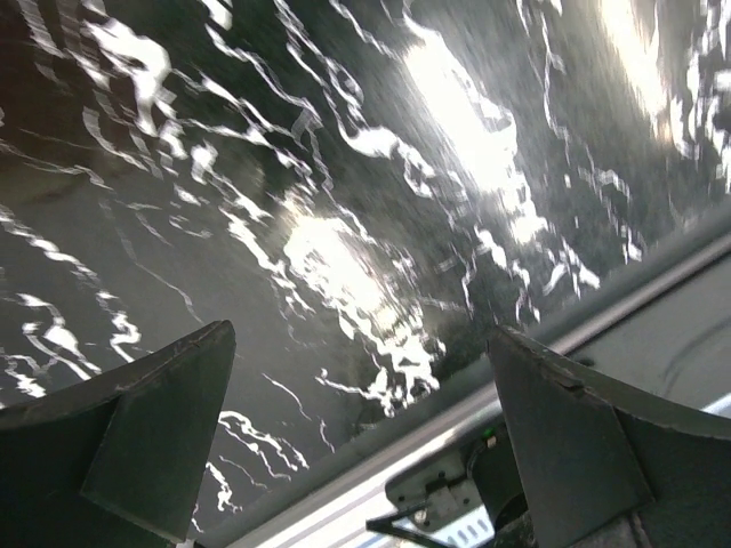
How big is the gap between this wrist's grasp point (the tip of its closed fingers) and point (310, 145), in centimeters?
15.7

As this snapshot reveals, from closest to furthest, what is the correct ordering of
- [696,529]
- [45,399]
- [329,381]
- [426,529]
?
[696,529] < [45,399] < [329,381] < [426,529]

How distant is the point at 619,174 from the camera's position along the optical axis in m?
0.291

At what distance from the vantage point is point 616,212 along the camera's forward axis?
0.301 m

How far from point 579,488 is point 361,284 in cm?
22.3

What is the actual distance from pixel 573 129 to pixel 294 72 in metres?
0.175

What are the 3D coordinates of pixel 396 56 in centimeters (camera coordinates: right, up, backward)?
(1.7, 12.7, -25.3)

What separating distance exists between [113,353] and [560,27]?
0.351 m

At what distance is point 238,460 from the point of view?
348mm

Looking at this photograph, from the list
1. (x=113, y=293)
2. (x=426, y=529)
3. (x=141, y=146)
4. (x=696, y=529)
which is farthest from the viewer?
(x=426, y=529)

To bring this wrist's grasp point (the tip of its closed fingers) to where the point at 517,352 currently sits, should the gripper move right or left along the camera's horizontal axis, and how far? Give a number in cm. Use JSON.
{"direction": "right", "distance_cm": 4.4}

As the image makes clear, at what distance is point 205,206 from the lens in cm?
27.4

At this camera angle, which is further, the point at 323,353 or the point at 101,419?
the point at 323,353

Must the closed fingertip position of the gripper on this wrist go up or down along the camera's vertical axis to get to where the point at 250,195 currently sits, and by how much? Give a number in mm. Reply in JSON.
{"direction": "up", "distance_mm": 70}

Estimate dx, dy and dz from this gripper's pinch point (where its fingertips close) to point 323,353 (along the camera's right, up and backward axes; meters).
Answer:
(-0.029, -0.035, -0.171)

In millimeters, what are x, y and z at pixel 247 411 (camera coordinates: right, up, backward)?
(-90, -100, -332)

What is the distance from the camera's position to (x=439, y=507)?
38.1cm

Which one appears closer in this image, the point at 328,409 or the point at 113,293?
the point at 113,293

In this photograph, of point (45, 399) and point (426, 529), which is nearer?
point (45, 399)

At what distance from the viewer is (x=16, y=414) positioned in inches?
2.77

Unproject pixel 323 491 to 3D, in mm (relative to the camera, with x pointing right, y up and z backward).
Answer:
(-37, -184, -382)

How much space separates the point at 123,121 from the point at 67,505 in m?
0.241

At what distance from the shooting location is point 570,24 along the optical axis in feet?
0.836

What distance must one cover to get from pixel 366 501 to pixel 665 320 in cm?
28.1

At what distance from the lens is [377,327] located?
0.316m

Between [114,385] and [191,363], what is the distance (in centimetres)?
2.5

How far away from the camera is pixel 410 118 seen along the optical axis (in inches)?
10.47
